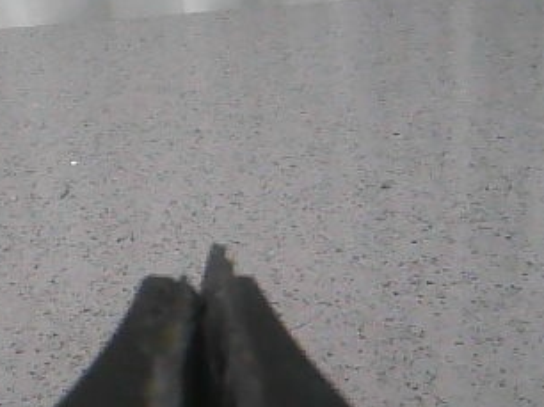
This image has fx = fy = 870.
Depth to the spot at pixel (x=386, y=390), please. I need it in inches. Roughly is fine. 14
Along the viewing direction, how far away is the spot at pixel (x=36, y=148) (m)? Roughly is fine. 0.55
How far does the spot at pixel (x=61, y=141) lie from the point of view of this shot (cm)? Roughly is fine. 55
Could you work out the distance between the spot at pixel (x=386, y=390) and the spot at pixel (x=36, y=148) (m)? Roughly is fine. 0.30
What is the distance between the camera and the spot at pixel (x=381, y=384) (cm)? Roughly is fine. 35
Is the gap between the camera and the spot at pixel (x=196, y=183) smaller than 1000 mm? yep
